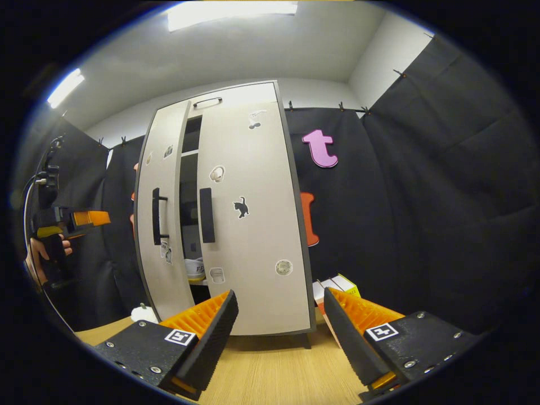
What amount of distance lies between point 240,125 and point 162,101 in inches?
65.25

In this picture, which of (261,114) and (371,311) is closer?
(371,311)

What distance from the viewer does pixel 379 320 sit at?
0.07 metres

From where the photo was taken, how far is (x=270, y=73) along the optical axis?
1630 millimetres

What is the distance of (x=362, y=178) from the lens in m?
0.98

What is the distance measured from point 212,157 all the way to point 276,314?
564 millimetres

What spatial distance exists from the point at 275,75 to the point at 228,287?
2.38 meters

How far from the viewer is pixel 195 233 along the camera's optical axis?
29.58 inches

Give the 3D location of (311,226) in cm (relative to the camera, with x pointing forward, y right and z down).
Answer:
(96.0, 23.1, 14.9)

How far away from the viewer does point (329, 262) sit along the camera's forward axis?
904 millimetres

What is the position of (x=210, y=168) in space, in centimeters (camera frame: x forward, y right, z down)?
(51.4, -18.0, -11.7)

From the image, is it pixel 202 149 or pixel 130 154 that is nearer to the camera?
pixel 202 149

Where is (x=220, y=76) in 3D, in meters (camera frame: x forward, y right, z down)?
(1.505, -0.576, -1.630)

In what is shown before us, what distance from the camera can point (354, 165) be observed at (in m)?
1.02

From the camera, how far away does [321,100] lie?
1.57 m

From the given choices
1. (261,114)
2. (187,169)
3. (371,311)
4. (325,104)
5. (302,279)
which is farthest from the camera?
(325,104)

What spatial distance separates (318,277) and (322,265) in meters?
0.08

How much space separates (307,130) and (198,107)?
0.71 m

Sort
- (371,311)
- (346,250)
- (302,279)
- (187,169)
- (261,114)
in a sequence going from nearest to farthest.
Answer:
(371,311)
(302,279)
(261,114)
(187,169)
(346,250)

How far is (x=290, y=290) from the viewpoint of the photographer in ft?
1.42

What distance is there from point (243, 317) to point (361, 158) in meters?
1.14

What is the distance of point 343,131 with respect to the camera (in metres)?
1.09
